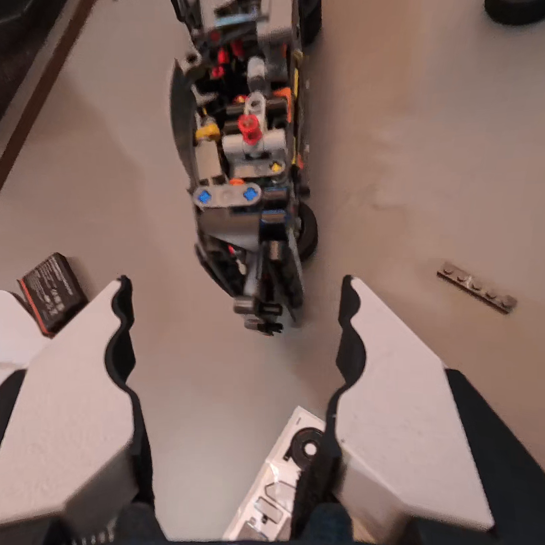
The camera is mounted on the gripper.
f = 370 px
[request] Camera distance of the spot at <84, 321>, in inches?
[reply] Roughly 3.9 inches.
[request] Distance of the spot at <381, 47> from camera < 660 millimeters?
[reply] yes
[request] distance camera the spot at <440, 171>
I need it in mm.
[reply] Maybe 239 millimeters.
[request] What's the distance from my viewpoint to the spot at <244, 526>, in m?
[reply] Roughly 0.195 meters from the viewpoint.
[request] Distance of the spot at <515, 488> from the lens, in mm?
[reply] 63 millimeters from the camera.
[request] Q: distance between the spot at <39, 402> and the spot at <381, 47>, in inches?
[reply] My estimate is 11.5 inches.
